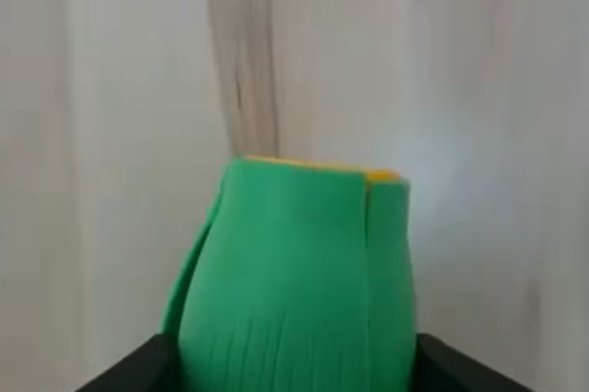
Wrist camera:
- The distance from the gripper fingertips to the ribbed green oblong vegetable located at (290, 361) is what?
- 1.5 cm
